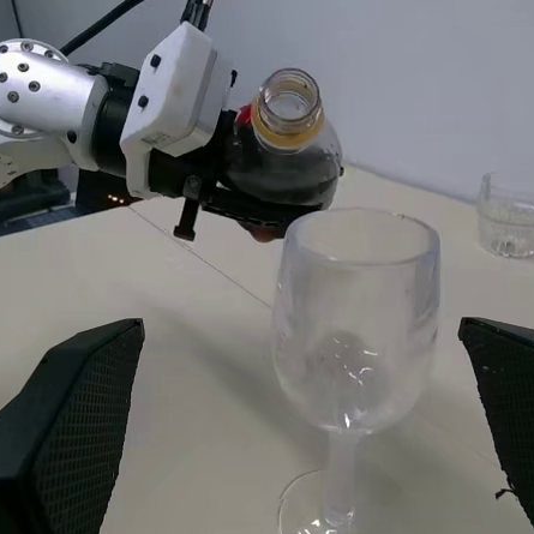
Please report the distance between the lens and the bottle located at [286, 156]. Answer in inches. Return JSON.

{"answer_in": 9.1}

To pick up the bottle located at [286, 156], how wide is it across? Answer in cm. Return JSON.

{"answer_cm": 5.6}

